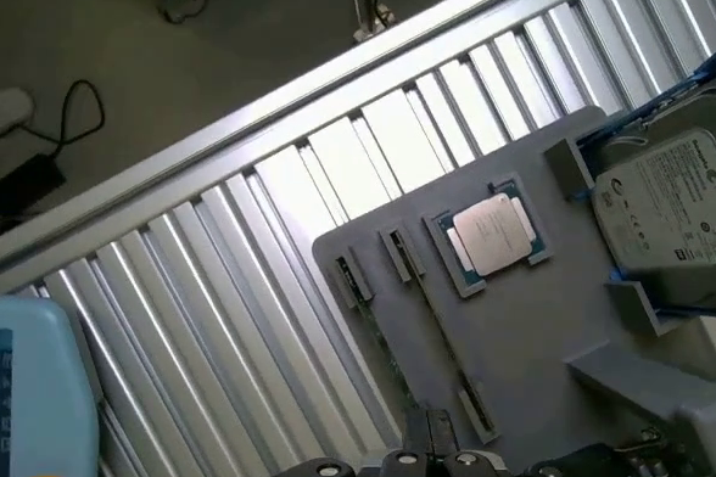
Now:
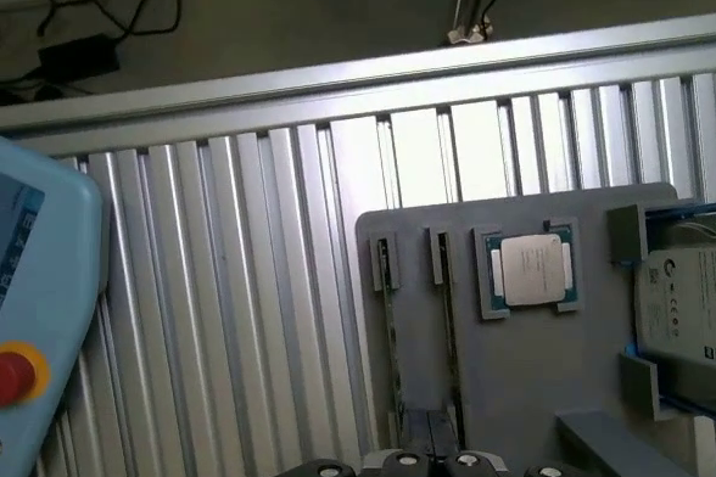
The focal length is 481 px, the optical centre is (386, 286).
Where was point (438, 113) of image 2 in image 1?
[352, 120]
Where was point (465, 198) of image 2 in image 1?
[406, 190]
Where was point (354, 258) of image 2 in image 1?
[324, 285]
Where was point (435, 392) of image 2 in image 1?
[444, 382]
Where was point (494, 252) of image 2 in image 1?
[450, 231]
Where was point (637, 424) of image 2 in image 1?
[648, 342]
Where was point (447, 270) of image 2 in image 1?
[410, 265]
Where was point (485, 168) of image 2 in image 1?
[414, 154]
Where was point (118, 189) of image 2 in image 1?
[82, 300]
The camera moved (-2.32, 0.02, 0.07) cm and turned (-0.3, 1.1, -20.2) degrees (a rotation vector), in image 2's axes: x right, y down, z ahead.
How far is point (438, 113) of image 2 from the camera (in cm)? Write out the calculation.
Same point in image 1: (352, 120)
Lens distortion: small
With the camera's turn undone = (352, 120) rotated by (0.3, -1.1, 20.2) degrees = (403, 114)
Parallax in x = 403 − 438 = -35 px
Pixels from centre = 403 − 386 = 17 px
Depth = (focal length × move right − pixels from centre × move ahead) / parallax = (481 × (-2.32) − 17 × 0.07) / (-35) = (-1115.92 − 1.19) / (-35) = -1117.11 / (-35) = 31.9 cm
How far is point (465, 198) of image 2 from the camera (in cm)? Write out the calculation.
Same point in image 1: (406, 190)
Lens distortion: small
With the camera's turn undone = (406, 190) rotated by (0.3, -1.1, 20.2) degrees = (429, 199)
Parallax in x = 429 − 465 = -36 px
Pixels from centre = 429 − 386 = 43 px
Depth = (focal length × move right − pixels from centre × move ahead) / parallax = (481 × (-2.32) − 43 × 0.07) / (-36) = (-1115.92 − 3.01) / (-36) = -1118.93 / (-36) = 31.1 cm
